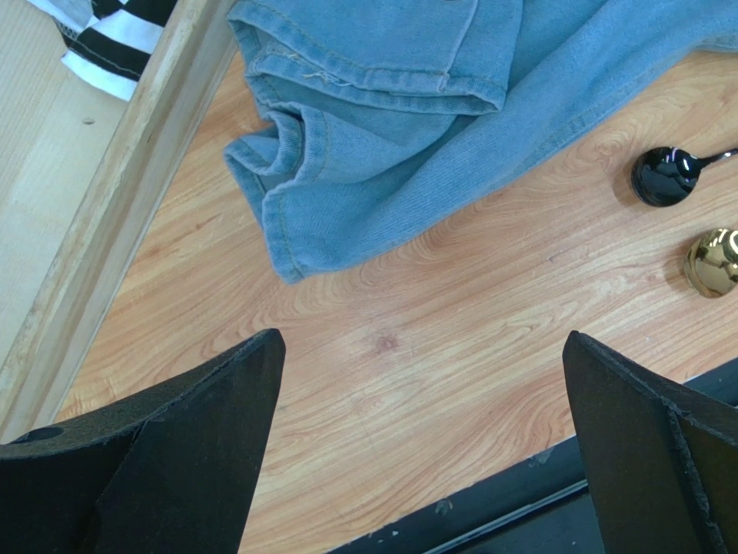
How far do I shift left or right to line up with the gold spoon? In centimetres, please. Leave out the unit. Use signs: + is left.
Answer: -18.3
How far is the gold spoon in front of your fingers, counting only the gripper's forward direction? In centimetres, please. Leave out the unit.
Answer: 13.4
how far forward along the gripper's axis is the denim jacket relative to the finger tips
In centimetres, please. Leave out the unit.
Answer: 20.1
